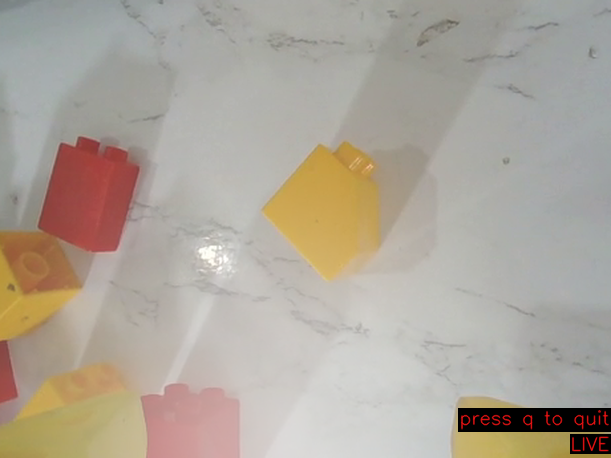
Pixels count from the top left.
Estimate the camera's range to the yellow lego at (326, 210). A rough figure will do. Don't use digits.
Sixteen centimetres.
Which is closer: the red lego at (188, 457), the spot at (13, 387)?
The red lego at (188, 457).
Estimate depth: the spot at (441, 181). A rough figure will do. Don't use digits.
Eighteen centimetres.
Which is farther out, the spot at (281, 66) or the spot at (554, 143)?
The spot at (281, 66).
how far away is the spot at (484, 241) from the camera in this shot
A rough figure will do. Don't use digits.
Seventeen centimetres.
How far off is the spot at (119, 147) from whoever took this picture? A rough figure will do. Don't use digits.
Twenty-two centimetres.
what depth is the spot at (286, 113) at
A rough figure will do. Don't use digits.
Twenty centimetres.
